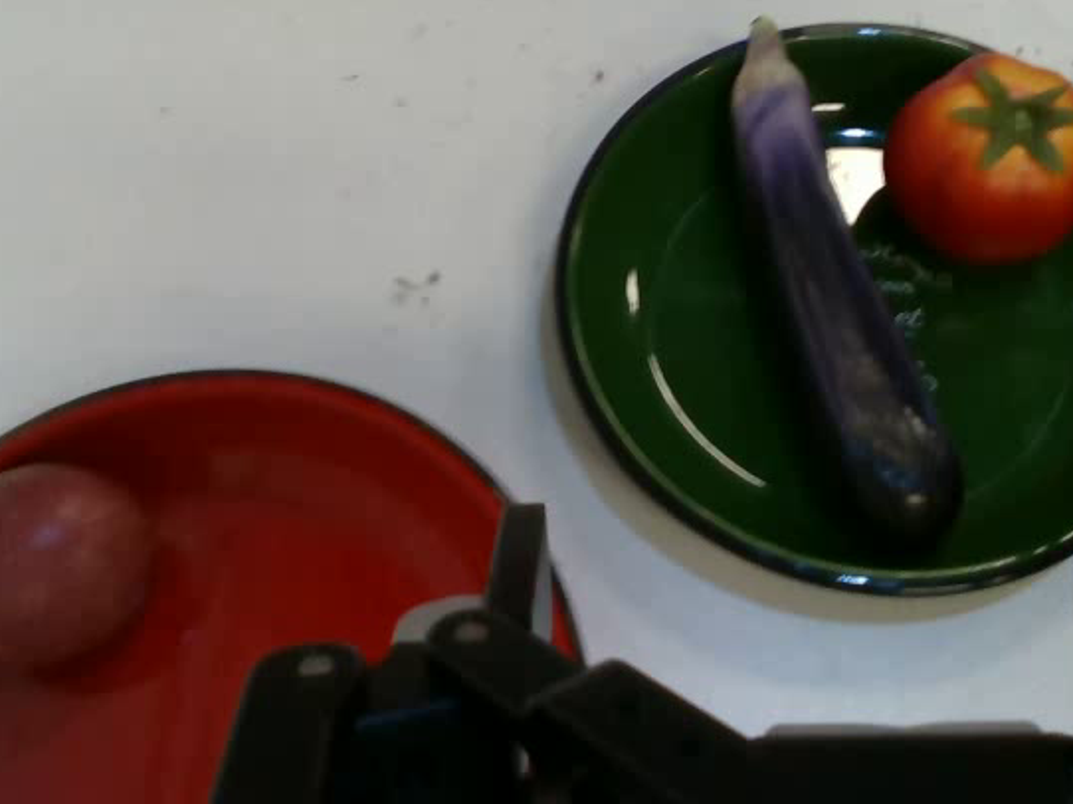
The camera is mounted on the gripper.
Q1. I'd like to know the width of the eggplant at [838, 300]. Answer in a sentence.
A1. To grasp the eggplant at [838, 300], the gripper must open about 3.4 centimeters.

Q2. Estimate, in the real 3D scene, the distance from the red plate at [290, 507] to the eggplant at [838, 300]. Answer in a sentence.
A2. The vector from the red plate at [290, 507] to the eggplant at [838, 300] has a length of 20.2 centimeters.

Q3. how far apart the green plate at [1064, 389] and the tomato at [996, 153]
Answer in a sentence.
A3. The tomato at [996, 153] lies at a distance from the green plate at [1064, 389] of about 9.2 centimeters.

Q4. How far away does the green plate at [1064, 389] sit from the point where this was shot? Answer in a sentence.
A4. The distance from the camera to the green plate at [1064, 389] is 43.6 centimeters.

